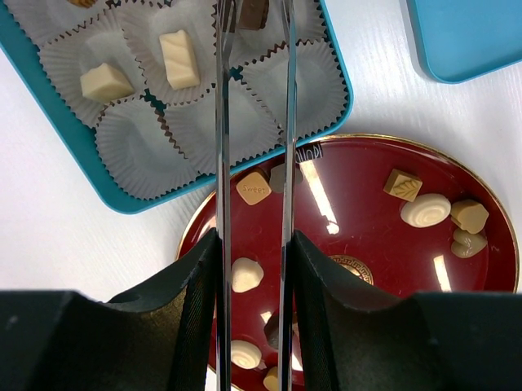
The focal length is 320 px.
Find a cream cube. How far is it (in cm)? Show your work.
Pixel: (176, 44)
Opposite edges: (174, 33), (185, 87)
Apparent size = sqrt((185 - 174)**2 + (87 - 33)**2) = 55 px
Actual size ~ 3.7 cm
Depth = focal length * actual size / apparent size = 320 * 3.7 / 55 = 21.5 cm
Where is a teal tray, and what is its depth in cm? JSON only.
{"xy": [77, 136], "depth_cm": 22.4}
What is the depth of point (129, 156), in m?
0.265
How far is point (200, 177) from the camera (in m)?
0.237
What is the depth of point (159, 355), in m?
0.058
